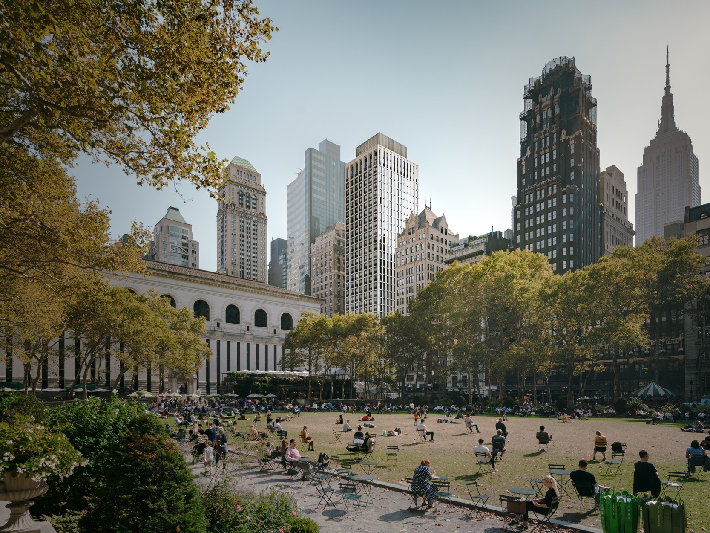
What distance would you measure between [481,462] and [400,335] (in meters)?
42.2

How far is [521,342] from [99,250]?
157 feet

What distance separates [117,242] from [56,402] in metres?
35.5

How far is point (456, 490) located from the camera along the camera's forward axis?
1464 cm

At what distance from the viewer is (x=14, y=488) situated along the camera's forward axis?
8.72 m

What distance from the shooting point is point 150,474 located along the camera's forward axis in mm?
7131

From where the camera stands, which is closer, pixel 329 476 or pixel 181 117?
pixel 181 117

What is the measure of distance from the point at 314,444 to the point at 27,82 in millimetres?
21745

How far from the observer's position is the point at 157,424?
7.80 meters

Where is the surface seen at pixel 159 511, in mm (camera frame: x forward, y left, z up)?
(6696, 2755, -3474)

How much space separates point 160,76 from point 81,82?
157 centimetres

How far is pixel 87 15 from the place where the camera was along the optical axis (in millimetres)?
9891

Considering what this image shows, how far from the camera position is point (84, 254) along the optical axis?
56.2 ft

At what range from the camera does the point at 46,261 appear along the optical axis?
53.9 ft

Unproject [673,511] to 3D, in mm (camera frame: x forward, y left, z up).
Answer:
(8737, -6228, -4777)

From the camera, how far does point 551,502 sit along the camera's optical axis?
1118 centimetres

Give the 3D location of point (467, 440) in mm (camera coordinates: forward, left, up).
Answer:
(26931, -6688, -10254)

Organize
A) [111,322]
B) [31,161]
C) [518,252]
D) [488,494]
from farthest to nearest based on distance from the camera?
1. [518,252]
2. [111,322]
3. [31,161]
4. [488,494]

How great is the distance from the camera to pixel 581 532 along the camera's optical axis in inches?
414

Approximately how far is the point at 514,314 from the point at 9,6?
52499 millimetres

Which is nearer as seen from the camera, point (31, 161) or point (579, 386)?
point (31, 161)

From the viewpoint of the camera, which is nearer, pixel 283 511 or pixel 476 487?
pixel 283 511

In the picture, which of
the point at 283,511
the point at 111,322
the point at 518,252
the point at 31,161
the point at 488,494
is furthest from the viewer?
the point at 518,252
